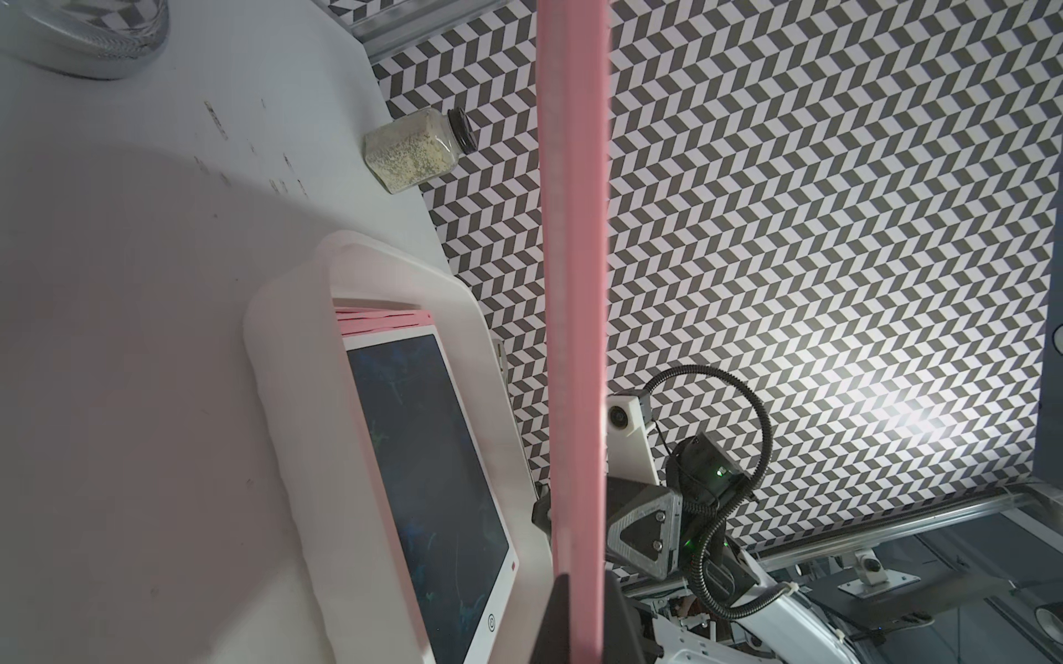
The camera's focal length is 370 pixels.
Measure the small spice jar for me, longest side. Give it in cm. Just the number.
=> 12.2
